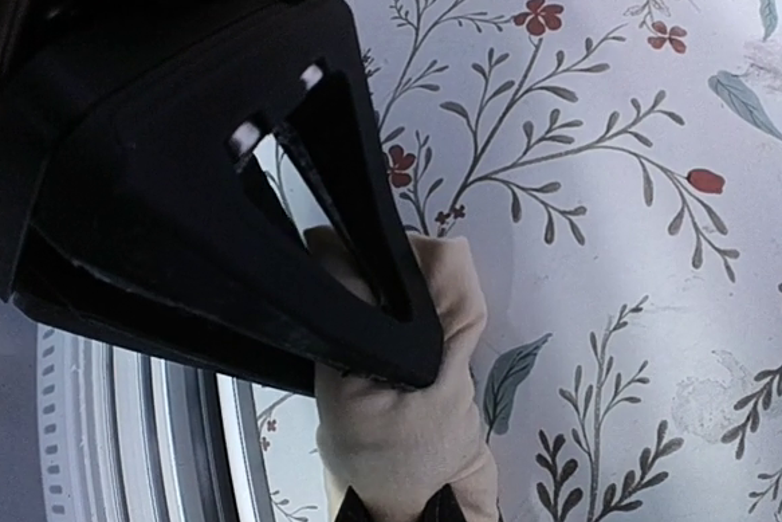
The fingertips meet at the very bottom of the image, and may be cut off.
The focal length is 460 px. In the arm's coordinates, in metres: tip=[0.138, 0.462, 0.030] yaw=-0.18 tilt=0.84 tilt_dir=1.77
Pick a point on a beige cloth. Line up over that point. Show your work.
Beige cloth: pixel (391, 444)
Spot straight below the gripper: (401, 502)
Error right in the picture: about 0.004 m
Error up in the picture: about 0.014 m
Picture right, in the arm's axes = (cos(yaw), sin(yaw)) = (cos(-0.18), sin(-0.18)) = (0.984, -0.179)
Picture up, in the arm's axes = (-sin(yaw), cos(yaw)) = (0.179, 0.984)
Move = error right * picture right + error up * picture up = 0.004 * (0.984, -0.179) + 0.014 * (0.179, 0.984) = (0.006, 0.013) m
Target = tip + move = (0.138, 0.462) + (0.006, 0.013) = (0.144, 0.475) m
Distance to move = sqrt(0.006^2 + 0.013^2) = 0.014 m
Lined up to begin with (within 0.02 m)? 0.014 < 0.02, so yes
